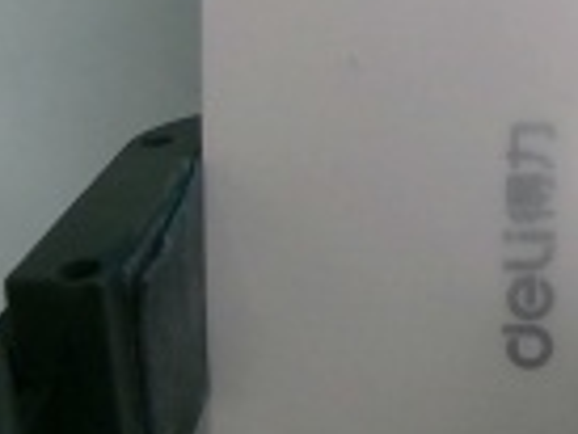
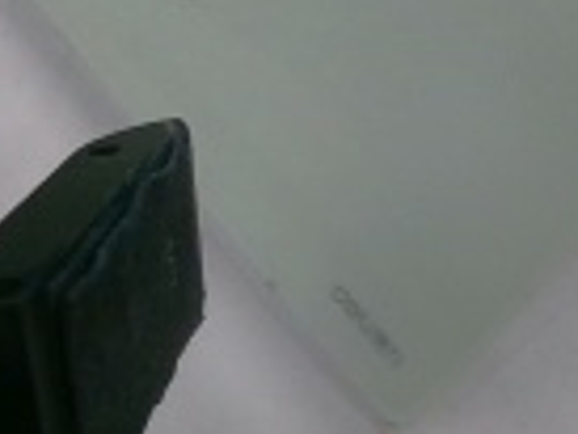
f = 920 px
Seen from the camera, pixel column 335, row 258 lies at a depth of 0.203 m.
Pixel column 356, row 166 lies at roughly 0.197 m from the camera.
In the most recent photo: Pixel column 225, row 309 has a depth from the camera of 0.212 m.
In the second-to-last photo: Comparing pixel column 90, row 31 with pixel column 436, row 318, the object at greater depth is pixel column 90, row 31.
